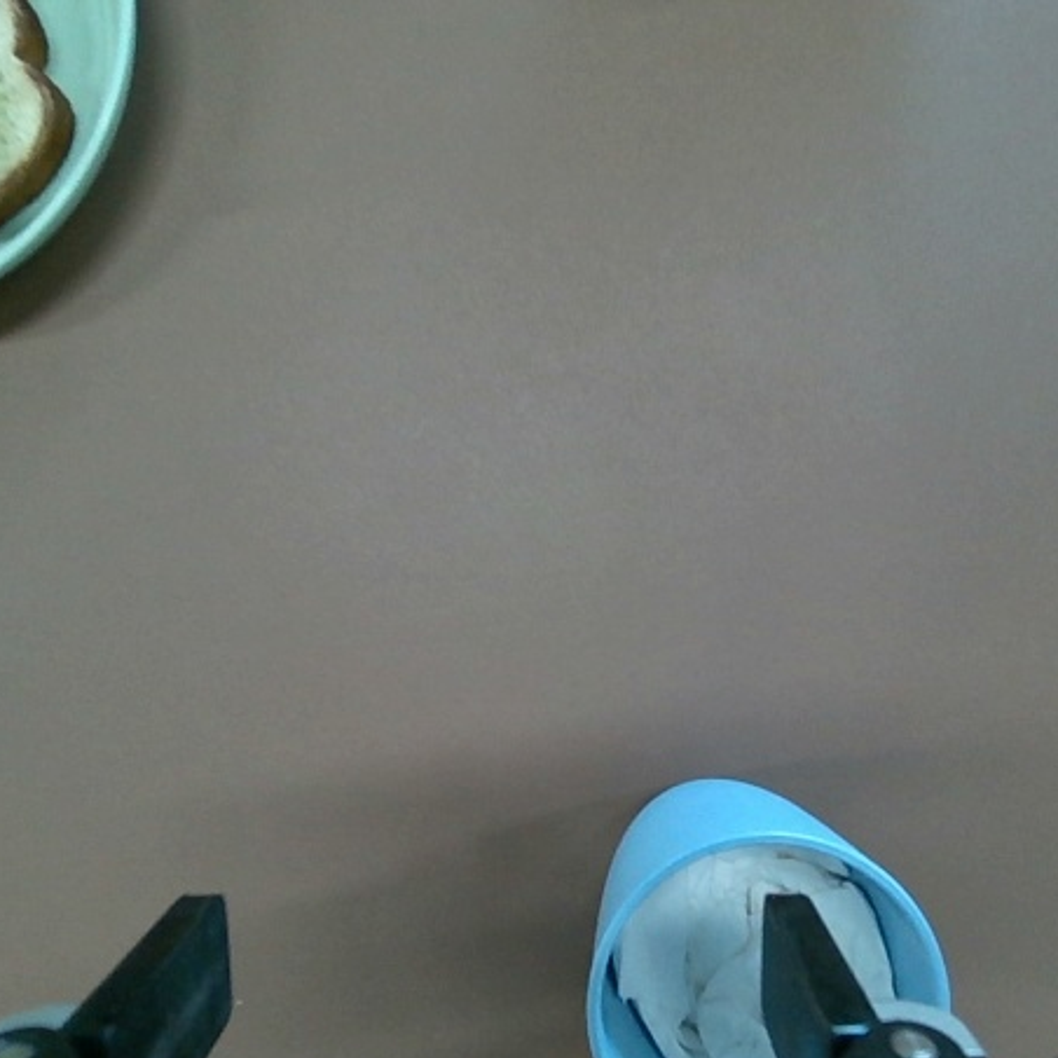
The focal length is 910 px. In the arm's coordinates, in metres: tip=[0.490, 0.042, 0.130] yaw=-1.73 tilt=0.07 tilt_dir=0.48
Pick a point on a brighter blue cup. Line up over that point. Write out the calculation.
Brighter blue cup: pixel (764, 820)
Where the gripper would land: (540, 746)
Offset right in the picture: about 0.059 m
Offset up in the picture: about -0.001 m
Picture right, in the arm's axes = (cos(yaw), sin(yaw)) = (cos(-1.73), sin(-1.73)) = (-0.159, -0.987)
Picture up, in the arm's axes = (-sin(yaw), cos(yaw)) = (0.987, -0.159)
Move = offset right * picture right + offset up * picture up = 0.059 * (-0.159, -0.987) + (-0.001) * (0.987, -0.159) = (-0.010, -0.058) m
Goal = tip + move = (0.490, 0.042) + (-0.010, -0.058) = (0.480, -0.016) m
Length of the move = sqrt((-0.010)^2 + (-0.058)^2) = 0.059 m
Lined up to begin with (within 0.02 m)? 0.059 >= 0.02, so no
